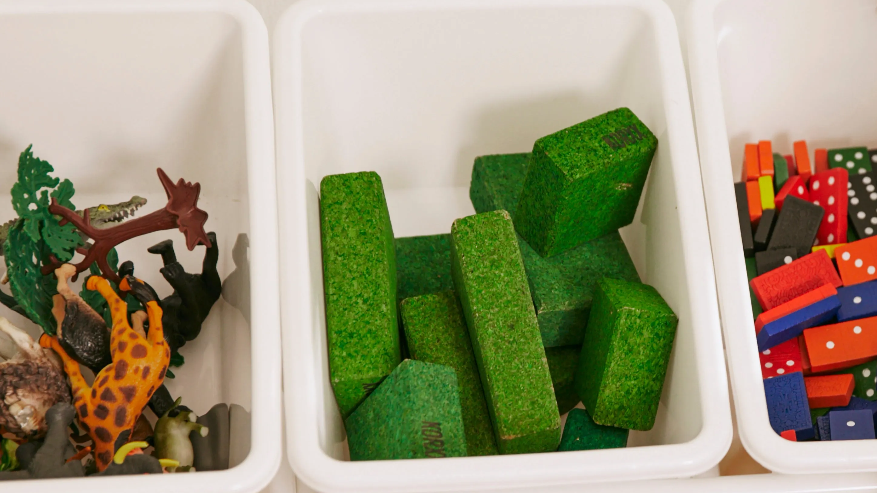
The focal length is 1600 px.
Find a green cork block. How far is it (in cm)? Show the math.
Position in the image: (357, 284)
Edges: (354, 172), (361, 400)
Size in the image = sqrt((361 - 354)^2 + (400 - 172)^2) = 228 px
Physical size: about 11.8 cm
Distance from the camera = focal length * physical size / size in the image = 1600 * 11.8 / 228 = 82.8 cm
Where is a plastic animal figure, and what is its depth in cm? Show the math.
Position in the image: (117, 377)
Edges: (97, 469), (124, 280)
Size in the image = sqrt((124 - 97)^2 + (469 - 280)^2) = 191 px
Physical size: about 9.8 cm
Distance from the camera = focal length * physical size / size in the image = 1600 * 9.8 / 191 = 82.1 cm
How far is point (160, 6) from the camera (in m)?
0.85
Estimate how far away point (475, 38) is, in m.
0.89
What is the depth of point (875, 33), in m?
0.93
